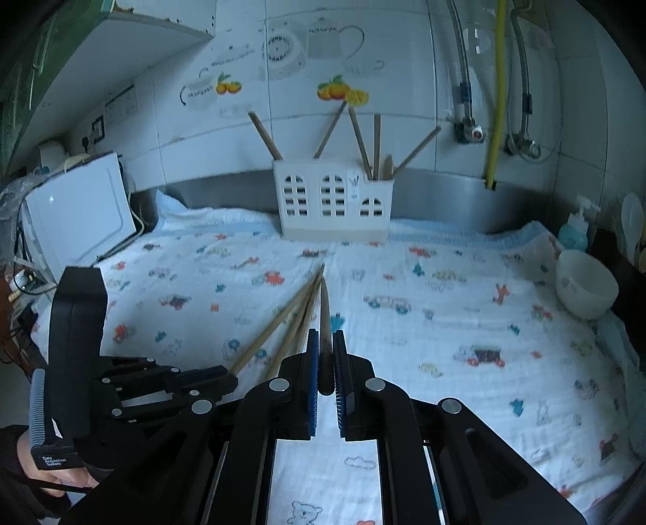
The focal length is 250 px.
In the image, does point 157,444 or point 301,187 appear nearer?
point 157,444

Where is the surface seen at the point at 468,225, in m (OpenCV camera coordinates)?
(0.306, -0.102, 0.448)

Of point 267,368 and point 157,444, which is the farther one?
point 267,368

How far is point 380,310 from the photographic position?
0.898ft

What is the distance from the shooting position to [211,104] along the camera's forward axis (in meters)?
0.417

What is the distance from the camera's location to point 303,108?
408mm

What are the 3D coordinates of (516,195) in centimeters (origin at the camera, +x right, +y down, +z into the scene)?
(41.0, -16.7, 38.6)

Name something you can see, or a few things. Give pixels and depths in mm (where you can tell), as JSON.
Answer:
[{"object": "blue soap bottle", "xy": [573, 234]}, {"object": "white bowl", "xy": [586, 283]}, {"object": "white appliance", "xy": [81, 214]}, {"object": "steel backsplash", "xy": [444, 198], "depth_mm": 432}]

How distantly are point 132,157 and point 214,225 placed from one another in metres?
0.395

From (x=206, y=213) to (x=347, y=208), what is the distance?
1.086 feet

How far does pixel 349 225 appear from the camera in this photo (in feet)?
1.323

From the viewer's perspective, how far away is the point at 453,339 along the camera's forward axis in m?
0.226

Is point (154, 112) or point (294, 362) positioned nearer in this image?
point (294, 362)

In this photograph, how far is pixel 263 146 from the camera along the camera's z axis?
464 millimetres

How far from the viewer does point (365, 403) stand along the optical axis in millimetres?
73

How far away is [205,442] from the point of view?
0.172 feet

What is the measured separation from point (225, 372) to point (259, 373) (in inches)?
1.34

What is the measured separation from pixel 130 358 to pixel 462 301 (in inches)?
14.11
